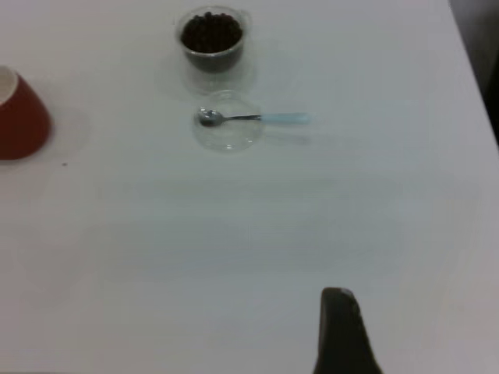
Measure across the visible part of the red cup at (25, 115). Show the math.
Real span ≈ 9.0 cm
Edge pixels: (25, 81), (25, 157)
Apparent span = 157 - 81 = 76 px
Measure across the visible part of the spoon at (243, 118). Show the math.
Real span ≈ 13.7 cm
Edge pixels: (197, 116), (307, 122)
Apparent span = sqrt((307 - 197)^2 + (122 - 116)^2) = 110 px
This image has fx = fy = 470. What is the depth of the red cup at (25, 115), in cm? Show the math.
Distance from the camera = focal length * real span / apparent span = 470 * 9.0 / 76 = 55.7 cm
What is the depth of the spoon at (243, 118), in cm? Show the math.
Distance from the camera = focal length * real span / apparent span = 470 * 13.7 / 110 = 58.5 cm
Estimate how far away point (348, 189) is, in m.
0.534
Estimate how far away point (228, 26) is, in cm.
58.1
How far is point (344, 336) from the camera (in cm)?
9.7
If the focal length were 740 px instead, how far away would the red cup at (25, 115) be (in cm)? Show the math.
Distance from the camera = focal length * real span / apparent span = 740 * 9.0 / 76 = 87.6 cm
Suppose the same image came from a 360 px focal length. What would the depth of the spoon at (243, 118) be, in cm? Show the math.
Distance from the camera = focal length * real span / apparent span = 360 * 13.7 / 110 = 44.8 cm
